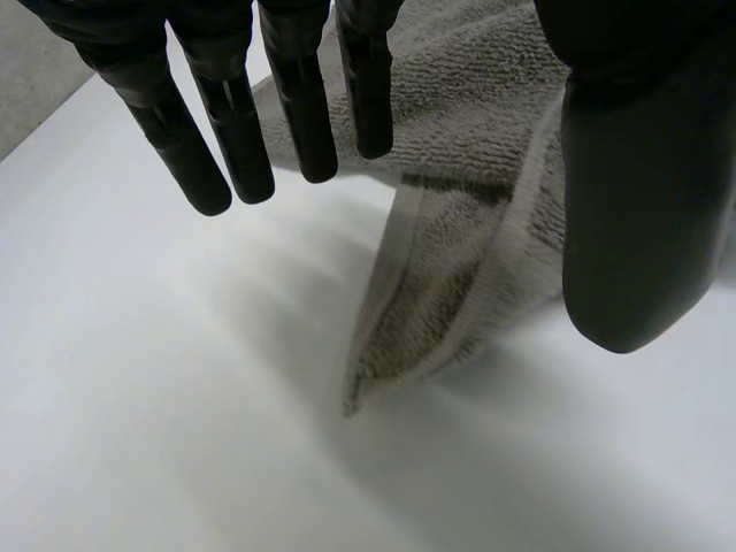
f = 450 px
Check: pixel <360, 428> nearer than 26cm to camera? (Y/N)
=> Y.
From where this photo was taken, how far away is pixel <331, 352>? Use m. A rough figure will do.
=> 0.21m.
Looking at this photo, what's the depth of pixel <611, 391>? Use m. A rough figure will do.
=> The camera is 0.17m from pixel <611, 391>.
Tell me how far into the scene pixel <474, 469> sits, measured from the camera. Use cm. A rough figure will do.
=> Around 17cm.
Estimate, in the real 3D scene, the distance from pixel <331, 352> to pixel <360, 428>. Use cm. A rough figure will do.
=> The distance is about 4cm.
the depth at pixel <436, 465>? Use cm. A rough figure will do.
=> It's roughly 17cm from the lens.
